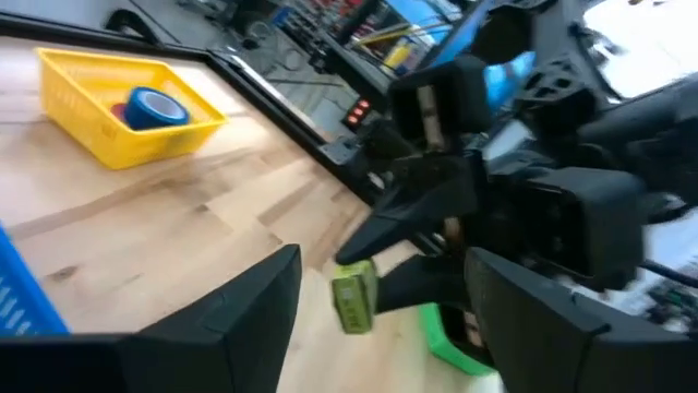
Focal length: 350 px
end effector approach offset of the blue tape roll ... 284 mm
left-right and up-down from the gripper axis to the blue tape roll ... 222 mm left, 19 mm up
